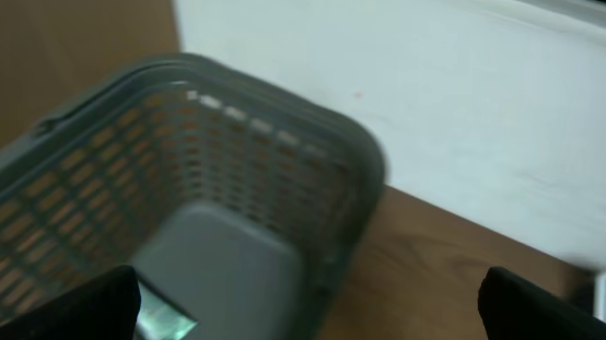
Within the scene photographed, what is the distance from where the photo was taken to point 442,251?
60.1 cm

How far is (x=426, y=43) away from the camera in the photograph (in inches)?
17.97

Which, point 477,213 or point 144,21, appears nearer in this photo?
point 144,21

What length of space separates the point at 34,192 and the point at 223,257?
259 millimetres

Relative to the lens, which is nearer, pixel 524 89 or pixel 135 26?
pixel 524 89

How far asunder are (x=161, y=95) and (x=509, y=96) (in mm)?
436

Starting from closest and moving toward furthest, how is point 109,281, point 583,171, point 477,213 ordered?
point 109,281, point 583,171, point 477,213

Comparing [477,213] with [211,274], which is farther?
[477,213]

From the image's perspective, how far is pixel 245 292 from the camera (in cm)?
49.4

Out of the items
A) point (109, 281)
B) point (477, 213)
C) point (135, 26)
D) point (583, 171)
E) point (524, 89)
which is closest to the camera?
point (109, 281)

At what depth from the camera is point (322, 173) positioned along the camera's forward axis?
1.321 ft

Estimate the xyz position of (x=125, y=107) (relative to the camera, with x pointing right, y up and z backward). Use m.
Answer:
(-0.192, 0.068, -0.384)

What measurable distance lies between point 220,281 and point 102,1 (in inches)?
16.62

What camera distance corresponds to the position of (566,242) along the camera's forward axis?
577 mm

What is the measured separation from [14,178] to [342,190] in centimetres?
30.0

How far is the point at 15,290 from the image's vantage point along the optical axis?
0.350m

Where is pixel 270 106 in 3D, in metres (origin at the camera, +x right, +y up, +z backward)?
(-0.034, 0.067, -0.376)

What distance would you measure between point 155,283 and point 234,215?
0.471 ft

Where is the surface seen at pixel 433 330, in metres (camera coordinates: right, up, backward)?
(0.192, -0.235, -0.520)

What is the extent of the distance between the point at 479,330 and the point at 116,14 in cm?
71.0

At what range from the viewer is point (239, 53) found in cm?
61.7

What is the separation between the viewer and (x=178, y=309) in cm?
47.0

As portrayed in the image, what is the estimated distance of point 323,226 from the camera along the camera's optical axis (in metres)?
0.447
